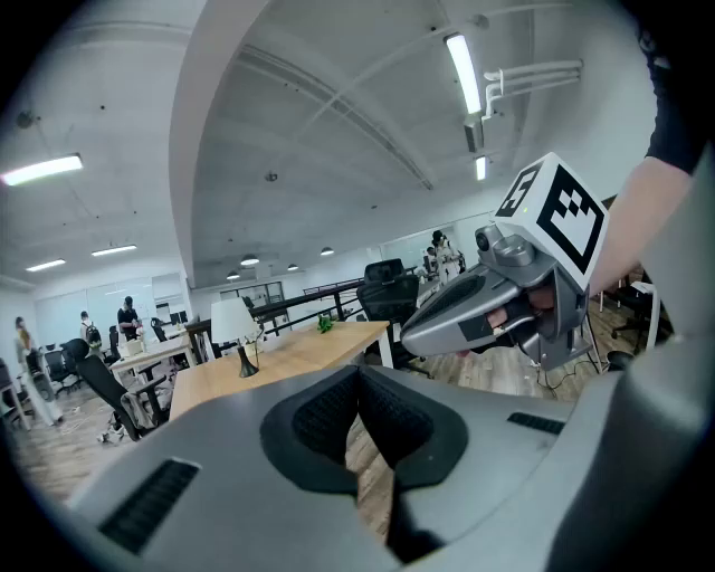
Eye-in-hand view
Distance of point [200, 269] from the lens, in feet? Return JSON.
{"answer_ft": 18.0}

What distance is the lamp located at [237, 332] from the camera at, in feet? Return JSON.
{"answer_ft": 2.1}

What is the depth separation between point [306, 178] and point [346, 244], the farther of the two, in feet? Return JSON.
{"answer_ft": 9.8}

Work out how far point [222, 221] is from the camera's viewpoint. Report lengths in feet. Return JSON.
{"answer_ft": 13.3}

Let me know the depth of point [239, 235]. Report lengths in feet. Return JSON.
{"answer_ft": 16.8}

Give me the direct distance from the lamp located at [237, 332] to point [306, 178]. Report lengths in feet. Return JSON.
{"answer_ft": 13.5}

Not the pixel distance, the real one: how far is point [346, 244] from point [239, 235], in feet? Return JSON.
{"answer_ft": 13.0}

